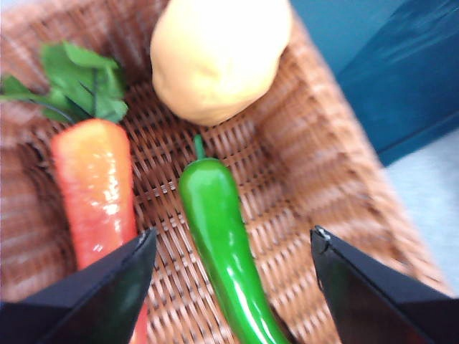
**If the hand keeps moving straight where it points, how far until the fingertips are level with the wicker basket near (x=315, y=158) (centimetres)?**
To be level with the wicker basket near (x=315, y=158), the gripper must still advance 6.5 centimetres.

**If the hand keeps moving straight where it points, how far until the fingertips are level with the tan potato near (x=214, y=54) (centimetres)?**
To be level with the tan potato near (x=214, y=54), the gripper must still advance 5.0 centimetres.

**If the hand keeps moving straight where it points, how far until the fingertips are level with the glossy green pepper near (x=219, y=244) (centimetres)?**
To be level with the glossy green pepper near (x=219, y=244), the gripper must still advance 3.6 centimetres.

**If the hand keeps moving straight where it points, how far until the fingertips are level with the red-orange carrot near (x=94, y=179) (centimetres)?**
To be level with the red-orange carrot near (x=94, y=179), the gripper must still advance 4.5 centimetres.

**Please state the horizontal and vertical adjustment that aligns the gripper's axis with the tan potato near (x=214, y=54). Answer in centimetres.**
To center the tan potato near (x=214, y=54) on the tool axis, the gripper moves 0.9 centimetres to the left and 7.0 centimetres up.

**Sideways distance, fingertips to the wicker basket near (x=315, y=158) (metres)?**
The lateral shift required before the jaws line up with the wicker basket near (x=315, y=158) is 0.047 metres to the right.

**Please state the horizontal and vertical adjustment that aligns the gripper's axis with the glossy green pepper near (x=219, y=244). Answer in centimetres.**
To line the gripper up with the glossy green pepper near (x=219, y=244) in its own frame, it should move 0.8 centimetres to the left and 2.6 centimetres down.

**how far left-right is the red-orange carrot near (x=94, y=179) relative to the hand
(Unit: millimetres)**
The lateral move that lines the hand up with the red-orange carrot near (x=94, y=179) is 74 millimetres to the left.

